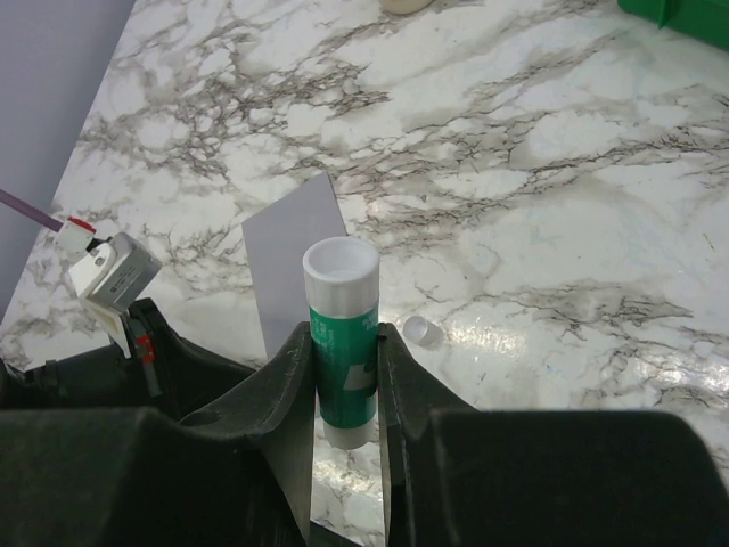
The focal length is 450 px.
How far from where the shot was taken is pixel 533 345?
31.0 centimetres

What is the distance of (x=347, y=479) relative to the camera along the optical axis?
0.342 meters

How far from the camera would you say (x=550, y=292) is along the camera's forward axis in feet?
1.033

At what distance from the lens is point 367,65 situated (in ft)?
1.511

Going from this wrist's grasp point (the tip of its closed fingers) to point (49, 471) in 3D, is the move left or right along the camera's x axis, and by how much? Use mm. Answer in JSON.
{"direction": "left", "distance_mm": 17}

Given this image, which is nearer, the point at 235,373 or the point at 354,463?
the point at 354,463

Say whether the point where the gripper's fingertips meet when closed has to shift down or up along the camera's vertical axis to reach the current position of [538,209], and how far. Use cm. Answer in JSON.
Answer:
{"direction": "up", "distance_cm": 7.0}

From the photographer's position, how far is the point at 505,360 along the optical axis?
316 mm

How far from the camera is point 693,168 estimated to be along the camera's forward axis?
0.296 meters

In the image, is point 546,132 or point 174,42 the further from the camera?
point 174,42

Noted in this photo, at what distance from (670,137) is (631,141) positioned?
0.077ft

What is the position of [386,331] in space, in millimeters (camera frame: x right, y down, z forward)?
(6, 17, 138)

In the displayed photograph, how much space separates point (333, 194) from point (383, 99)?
0.106 m

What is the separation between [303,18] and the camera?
530 millimetres

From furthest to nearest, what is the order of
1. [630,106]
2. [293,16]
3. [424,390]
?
[293,16], [630,106], [424,390]

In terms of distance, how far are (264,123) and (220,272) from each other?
0.582 feet

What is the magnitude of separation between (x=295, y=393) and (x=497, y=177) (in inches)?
12.11

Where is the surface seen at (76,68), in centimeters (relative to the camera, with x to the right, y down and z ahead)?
(-47.4, -33.7, 72.1)

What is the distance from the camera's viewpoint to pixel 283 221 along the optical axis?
1.474 feet

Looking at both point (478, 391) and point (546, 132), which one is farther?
point (546, 132)

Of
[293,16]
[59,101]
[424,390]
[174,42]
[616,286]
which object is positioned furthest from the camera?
[59,101]

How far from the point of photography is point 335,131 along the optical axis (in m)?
0.453

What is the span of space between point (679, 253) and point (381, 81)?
30.5 centimetres

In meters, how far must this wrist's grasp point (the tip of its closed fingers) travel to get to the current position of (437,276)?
0.218

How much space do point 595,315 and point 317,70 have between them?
382mm

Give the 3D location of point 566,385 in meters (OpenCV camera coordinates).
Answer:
(0.131, 0.072, 0.294)

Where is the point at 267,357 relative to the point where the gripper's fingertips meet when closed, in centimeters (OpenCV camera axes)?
(-8.6, 5.5, 26.1)
